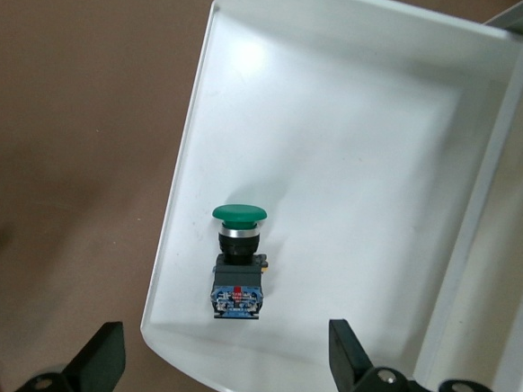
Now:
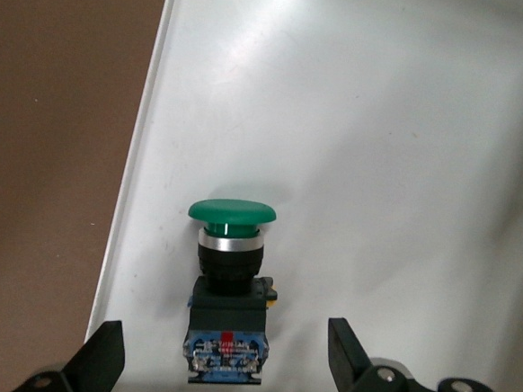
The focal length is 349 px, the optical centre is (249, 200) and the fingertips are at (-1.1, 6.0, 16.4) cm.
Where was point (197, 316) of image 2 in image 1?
[219, 277]
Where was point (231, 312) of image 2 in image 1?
[239, 275]
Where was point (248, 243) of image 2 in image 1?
[249, 232]
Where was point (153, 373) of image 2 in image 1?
[191, 314]
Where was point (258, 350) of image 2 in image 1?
[256, 297]
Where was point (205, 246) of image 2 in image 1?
[223, 234]
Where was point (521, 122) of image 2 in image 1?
[432, 149]
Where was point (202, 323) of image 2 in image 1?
[222, 281]
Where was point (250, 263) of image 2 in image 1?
[251, 245]
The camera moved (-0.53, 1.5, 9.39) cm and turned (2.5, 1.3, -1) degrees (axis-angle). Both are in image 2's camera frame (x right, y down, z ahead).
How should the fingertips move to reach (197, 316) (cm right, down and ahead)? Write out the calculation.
Match in image 1: (219, 277)
Lens distortion: small
Corrected for the turn = (219, 277) rotated by (-2.5, -1.3, 1) degrees = (209, 293)
Shift in y = 293 - 316 = -23 px
Pixels from centre = 293 - 200 = 93 px
Depth = (focal length * move down - pixels from centre * move ahead) / shift = (349 * 1.5 - 93 * 9.39) / (-23) = (523.5 - 873.27) / (-23) = -349.77 / (-23) = 15.2 cm
Right of the camera = (x - centre x) * depth / focal length = (197 - 249) * 15.2 / 349 = -2.3 cm
Down from the camera = (y - centre y) * depth / focal length = (316 - 200) * 15.2 / 349 = 5.1 cm
From the fingertips = (right, down, depth) - fingertips = (-2.3, 5.1, 15.2) - (-1.1, 6.0, 16.4) = (-1.2, -0.9, -1.2) cm
Would the fingertips close on that exact spot? maybe
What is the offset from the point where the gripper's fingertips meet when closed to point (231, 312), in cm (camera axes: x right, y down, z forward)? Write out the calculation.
Match in image 1: (239, 275)
Lens distortion: small
Corrected for the turn = (239, 275) rotated by (-2.5, -1.3, 1) degrees = (229, 291)
Shift in y = 291 - 312 = -21 px
Pixels from centre = 291 - 200 = 91 px
Depth = (focal length * move down - pixels from centre * move ahead) / shift = (349 * 1.5 - 91 * 9.39) / (-21) = (523.5 - 854.49) / (-21) = -330.99 / (-21) = 15.8 cm
Right of the camera = (x - centre x) * depth / focal length = (231 - 249) * 15.8 / 349 = -0.8 cm
Down from the camera = (y - centre y) * depth / focal length = (312 - 200) * 15.8 / 349 = 5.1 cm
From the fingertips = (right, down, depth) - fingertips = (-0.8, 5.1, 15.8) - (-1.1, 6.0, 16.4) = (0.3, -0.9, -0.6) cm
Would the fingertips close on that exact spot? yes
